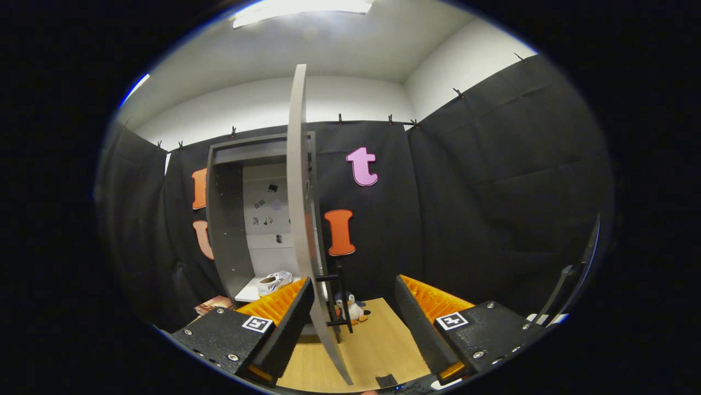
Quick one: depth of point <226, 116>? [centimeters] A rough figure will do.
From the lens, point <226, 116> is about 104 cm away.
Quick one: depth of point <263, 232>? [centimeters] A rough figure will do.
From the lens, point <263, 232> is about 73 cm away.
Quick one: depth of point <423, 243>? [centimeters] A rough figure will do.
From the lens, point <423, 243> is about 104 cm away.
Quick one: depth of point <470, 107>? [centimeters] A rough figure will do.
From the lens, point <470, 107> is about 65 cm away.
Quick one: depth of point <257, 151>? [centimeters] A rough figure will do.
From the lens, point <257, 151> is about 51 cm away.
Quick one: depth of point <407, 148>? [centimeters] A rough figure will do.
From the lens, point <407, 148> is about 108 cm away.
